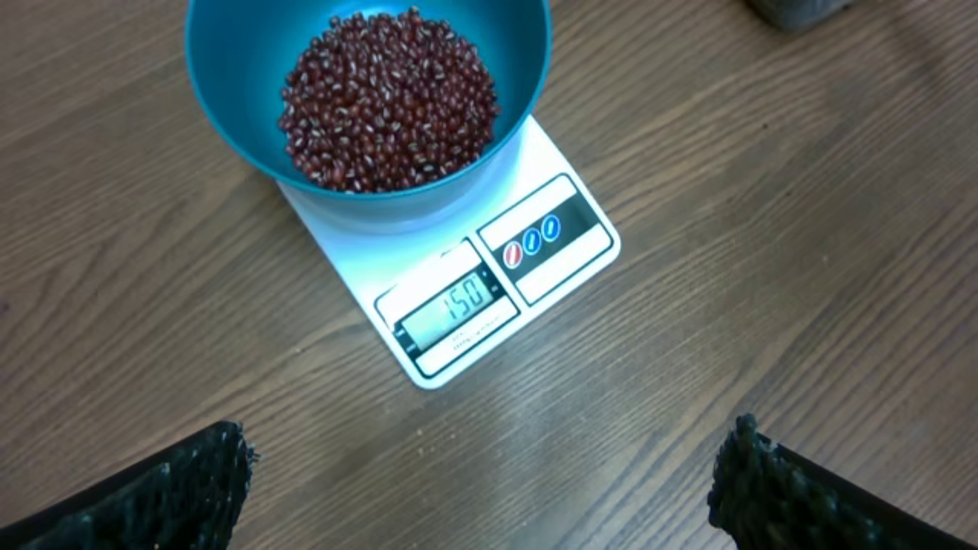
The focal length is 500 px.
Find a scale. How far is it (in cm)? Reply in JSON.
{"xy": [489, 291], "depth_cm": 29.5}
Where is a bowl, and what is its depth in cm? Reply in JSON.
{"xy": [369, 170], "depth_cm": 26.3}
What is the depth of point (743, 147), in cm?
34.3
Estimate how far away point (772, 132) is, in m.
0.347
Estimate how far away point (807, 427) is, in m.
0.308
